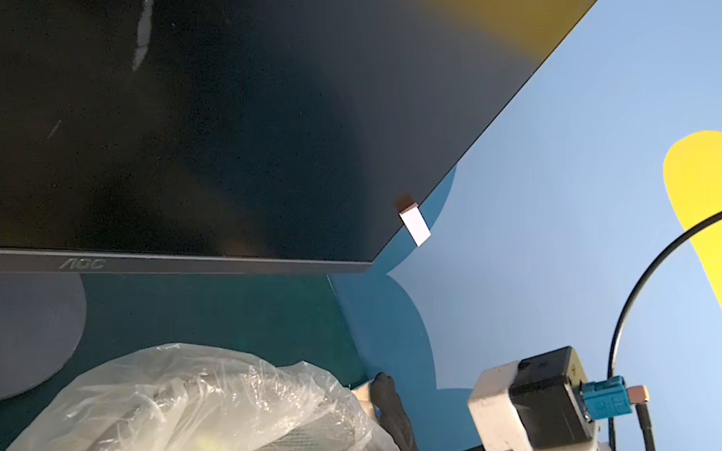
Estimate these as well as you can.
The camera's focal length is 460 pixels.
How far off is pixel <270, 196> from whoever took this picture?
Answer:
Maybe 13.0 inches.
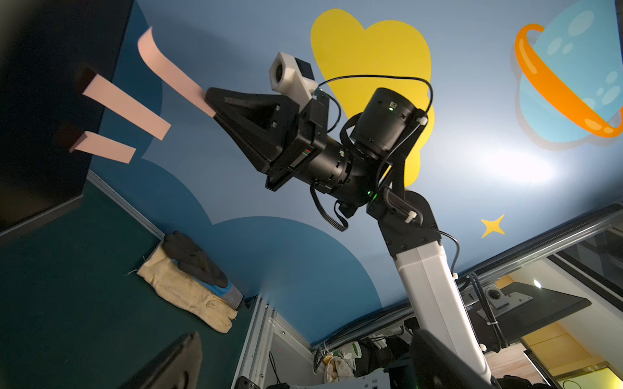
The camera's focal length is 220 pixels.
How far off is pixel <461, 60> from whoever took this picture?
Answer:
Maybe 15.8 inches.
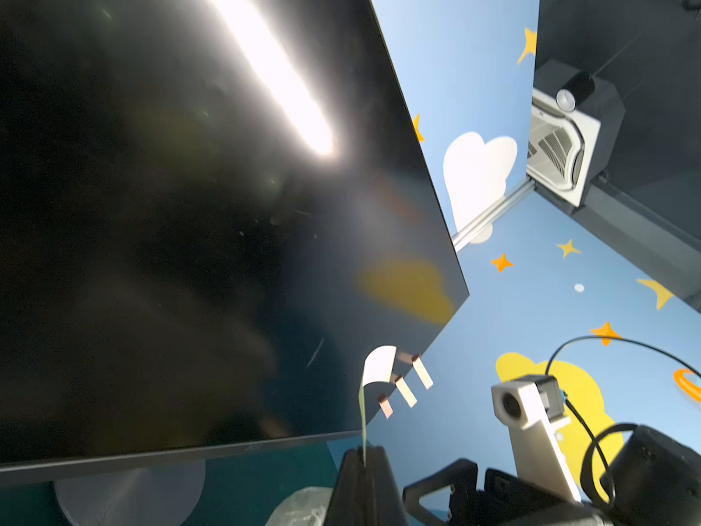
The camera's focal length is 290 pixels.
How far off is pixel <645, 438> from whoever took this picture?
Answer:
Maybe 8.7 inches.
